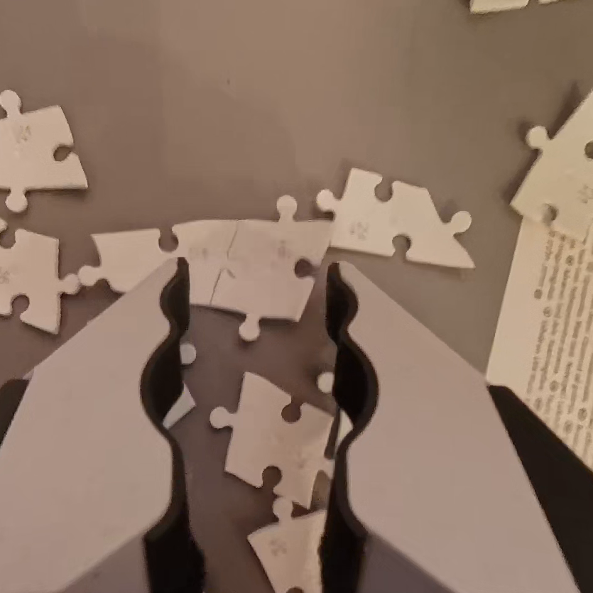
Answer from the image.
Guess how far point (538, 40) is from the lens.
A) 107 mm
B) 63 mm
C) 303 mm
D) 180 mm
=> D
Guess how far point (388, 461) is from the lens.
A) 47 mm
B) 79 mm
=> B
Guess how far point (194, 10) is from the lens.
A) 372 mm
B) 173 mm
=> B
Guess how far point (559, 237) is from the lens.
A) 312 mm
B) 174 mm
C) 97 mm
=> B
